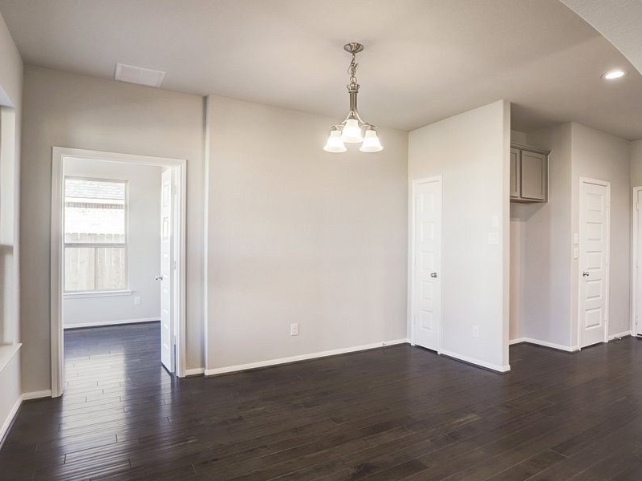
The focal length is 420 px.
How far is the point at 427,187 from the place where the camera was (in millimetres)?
4912

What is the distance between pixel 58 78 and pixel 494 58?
348 centimetres

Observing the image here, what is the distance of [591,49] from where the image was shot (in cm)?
283

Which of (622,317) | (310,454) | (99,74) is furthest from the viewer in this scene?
(622,317)

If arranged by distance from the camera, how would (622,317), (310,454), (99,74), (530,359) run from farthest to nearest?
(622,317) → (530,359) → (99,74) → (310,454)

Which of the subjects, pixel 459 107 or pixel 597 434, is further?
pixel 459 107

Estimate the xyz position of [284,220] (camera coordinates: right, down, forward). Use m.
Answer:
(-0.37, -0.21, 4.40)

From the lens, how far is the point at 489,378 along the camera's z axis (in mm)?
3791

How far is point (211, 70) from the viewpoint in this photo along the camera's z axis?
11.4 ft

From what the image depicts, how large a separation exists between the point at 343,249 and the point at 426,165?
1420 millimetres

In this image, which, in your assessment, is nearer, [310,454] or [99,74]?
[310,454]

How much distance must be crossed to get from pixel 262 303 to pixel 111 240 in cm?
356

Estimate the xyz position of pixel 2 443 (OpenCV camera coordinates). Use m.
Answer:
(-1.97, 1.26, 2.76)

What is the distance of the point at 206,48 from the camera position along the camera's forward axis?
310 cm

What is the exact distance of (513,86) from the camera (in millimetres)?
3585

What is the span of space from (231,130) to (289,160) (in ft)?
2.14

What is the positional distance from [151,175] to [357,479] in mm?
5870

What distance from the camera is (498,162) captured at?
3993 millimetres

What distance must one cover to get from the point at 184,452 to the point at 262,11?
272 cm

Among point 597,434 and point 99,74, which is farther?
point 99,74

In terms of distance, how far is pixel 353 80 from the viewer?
333 cm

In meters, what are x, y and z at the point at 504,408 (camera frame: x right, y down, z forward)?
(1.41, 1.29, 3.11)

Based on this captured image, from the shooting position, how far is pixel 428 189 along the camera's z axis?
489 cm
